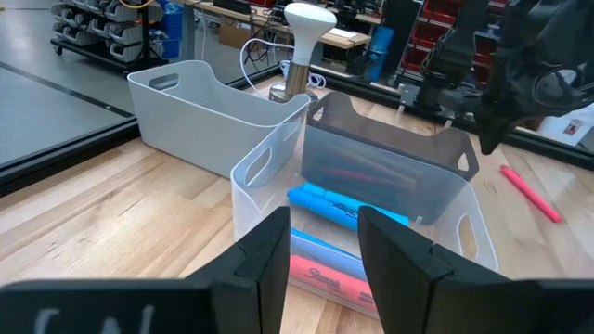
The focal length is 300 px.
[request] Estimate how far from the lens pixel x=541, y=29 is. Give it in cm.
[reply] The camera is 32.9 centimetres from pixel x=541, y=29.
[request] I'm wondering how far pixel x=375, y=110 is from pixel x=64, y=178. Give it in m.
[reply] Roughly 0.575 metres in a straight line.
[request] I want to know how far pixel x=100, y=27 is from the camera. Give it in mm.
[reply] Around 2826 millimetres.
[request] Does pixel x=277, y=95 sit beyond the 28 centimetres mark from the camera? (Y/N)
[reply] Y
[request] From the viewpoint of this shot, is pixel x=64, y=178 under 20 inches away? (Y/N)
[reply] Y
